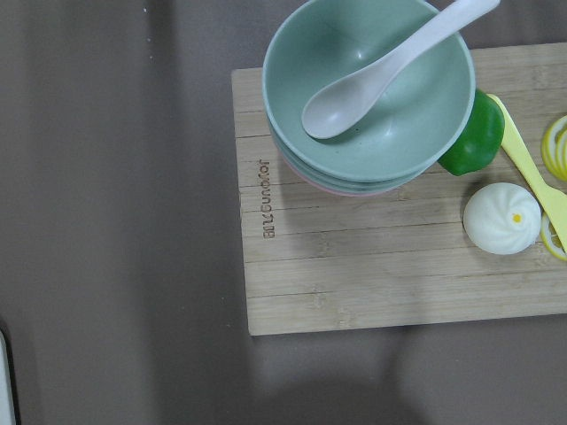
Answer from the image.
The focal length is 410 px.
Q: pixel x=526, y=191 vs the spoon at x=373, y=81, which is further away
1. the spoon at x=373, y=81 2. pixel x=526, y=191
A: 2. pixel x=526, y=191
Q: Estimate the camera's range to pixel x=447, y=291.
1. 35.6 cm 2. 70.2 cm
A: 1. 35.6 cm
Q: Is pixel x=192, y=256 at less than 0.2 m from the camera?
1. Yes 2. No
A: 2. No
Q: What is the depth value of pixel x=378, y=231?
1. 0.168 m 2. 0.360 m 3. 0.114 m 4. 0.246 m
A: 2. 0.360 m
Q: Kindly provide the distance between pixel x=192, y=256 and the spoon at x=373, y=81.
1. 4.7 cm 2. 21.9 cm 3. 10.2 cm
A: 2. 21.9 cm
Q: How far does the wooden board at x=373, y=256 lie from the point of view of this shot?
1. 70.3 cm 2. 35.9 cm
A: 2. 35.9 cm
